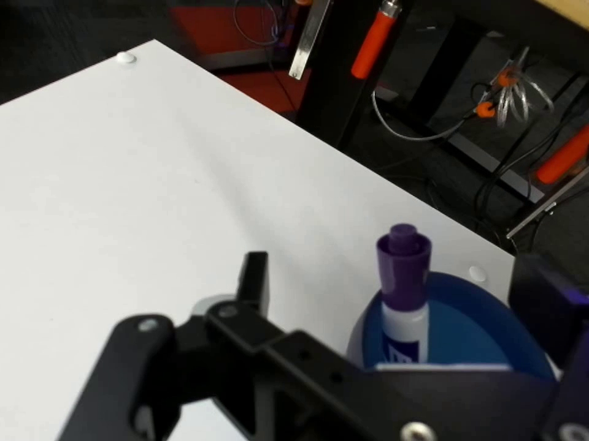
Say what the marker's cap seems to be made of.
The marker's cap seems to be made of plastic.
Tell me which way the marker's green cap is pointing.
The cap is purple, not green; it points up.
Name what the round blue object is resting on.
The round blue object is resting on the white tabletop.
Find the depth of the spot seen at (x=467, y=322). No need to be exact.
about 184 mm
